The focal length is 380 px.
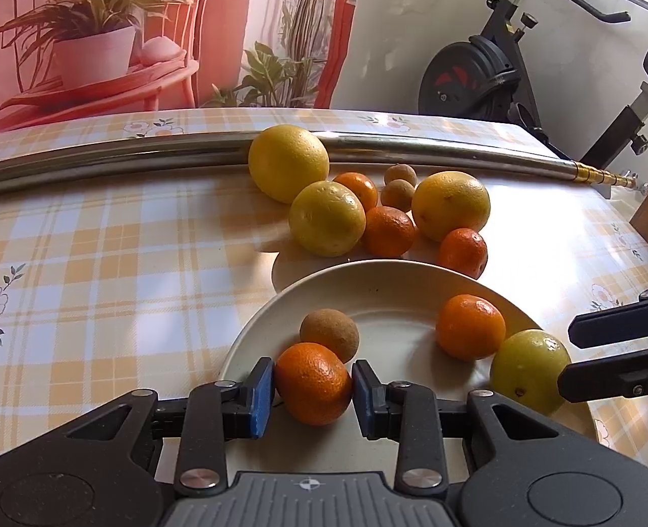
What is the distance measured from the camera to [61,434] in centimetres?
6.2

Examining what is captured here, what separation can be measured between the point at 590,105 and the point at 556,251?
110.8 cm

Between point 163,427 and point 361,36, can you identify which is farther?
point 361,36

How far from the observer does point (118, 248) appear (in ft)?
0.711

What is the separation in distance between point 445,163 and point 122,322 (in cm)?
32.7

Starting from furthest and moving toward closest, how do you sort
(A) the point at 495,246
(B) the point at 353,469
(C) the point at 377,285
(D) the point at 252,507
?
(A) the point at 495,246
(C) the point at 377,285
(B) the point at 353,469
(D) the point at 252,507

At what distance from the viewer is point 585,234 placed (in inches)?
14.01

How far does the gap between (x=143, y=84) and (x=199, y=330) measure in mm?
548

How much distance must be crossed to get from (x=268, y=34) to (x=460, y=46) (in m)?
0.800

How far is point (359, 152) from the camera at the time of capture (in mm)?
327

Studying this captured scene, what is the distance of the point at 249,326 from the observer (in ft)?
0.534

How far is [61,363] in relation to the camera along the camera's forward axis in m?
0.154

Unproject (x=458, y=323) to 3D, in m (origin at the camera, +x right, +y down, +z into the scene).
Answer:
(0.070, 0.031, 0.187)

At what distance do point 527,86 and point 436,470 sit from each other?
1.221 metres

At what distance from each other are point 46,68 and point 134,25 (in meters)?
0.158

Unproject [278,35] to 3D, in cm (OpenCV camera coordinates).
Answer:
(-9.7, -51.4, 73.5)

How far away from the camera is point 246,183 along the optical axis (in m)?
0.288

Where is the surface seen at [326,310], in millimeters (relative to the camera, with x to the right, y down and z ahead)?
(1, 22, 180)

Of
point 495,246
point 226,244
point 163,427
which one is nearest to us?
point 163,427

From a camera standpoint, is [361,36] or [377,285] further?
[361,36]

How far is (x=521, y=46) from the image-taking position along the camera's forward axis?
3.690 feet

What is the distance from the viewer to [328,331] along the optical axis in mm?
171

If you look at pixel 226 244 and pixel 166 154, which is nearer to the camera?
pixel 226 244
